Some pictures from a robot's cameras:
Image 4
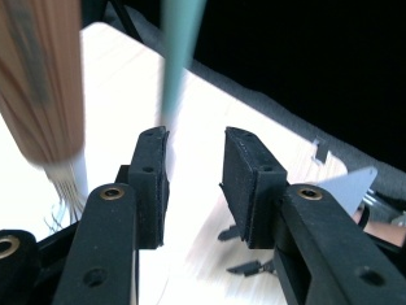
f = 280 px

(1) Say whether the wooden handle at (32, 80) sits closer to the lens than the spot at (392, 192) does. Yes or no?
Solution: yes
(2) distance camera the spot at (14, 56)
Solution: 2.2 inches
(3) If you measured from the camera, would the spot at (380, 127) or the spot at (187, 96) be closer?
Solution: the spot at (187, 96)
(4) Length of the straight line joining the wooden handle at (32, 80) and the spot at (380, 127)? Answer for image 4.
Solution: 52.1 inches
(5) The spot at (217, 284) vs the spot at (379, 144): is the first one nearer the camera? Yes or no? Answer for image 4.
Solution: yes
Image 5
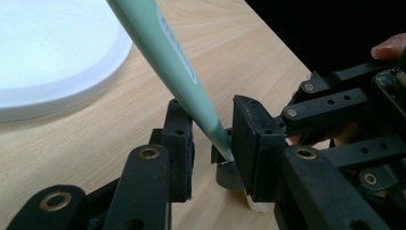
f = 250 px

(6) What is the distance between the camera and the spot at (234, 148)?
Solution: 4.2 inches
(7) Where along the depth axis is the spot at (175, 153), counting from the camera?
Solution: 3.2 inches
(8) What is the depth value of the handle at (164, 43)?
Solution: 2.7 inches
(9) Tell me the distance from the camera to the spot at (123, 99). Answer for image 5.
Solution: 6.8 inches
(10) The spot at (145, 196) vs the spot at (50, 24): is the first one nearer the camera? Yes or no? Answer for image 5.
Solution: yes
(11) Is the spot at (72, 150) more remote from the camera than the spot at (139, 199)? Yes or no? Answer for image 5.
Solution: yes
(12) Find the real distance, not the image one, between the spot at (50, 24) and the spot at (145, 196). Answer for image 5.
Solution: 6.0 inches
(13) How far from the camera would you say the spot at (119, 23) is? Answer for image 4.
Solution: 57.6 inches
